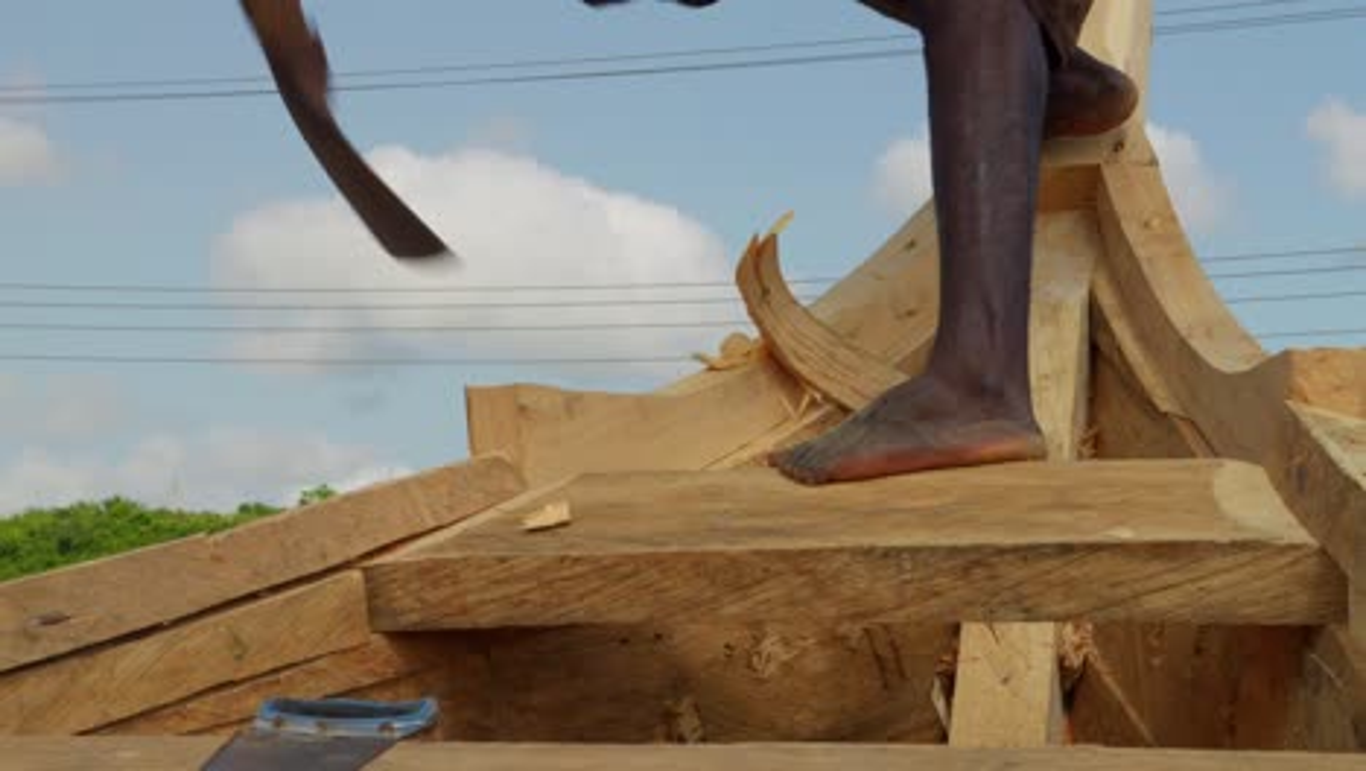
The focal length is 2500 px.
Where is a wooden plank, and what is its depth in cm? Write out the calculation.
Location: (882, 550)
Endpoints: (366, 568), (1312, 541)
Span in pixels = √((1312 - 366)² + (568 - 541)²) = 946 px
Actual span ≈ 80.0 cm
Depth = focal length · actual span / span in pixels = 2500 · 80.0 / 946 = 211.4 cm
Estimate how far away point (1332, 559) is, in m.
2.02
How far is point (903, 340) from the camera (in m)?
3.06
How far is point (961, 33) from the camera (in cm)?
256.8
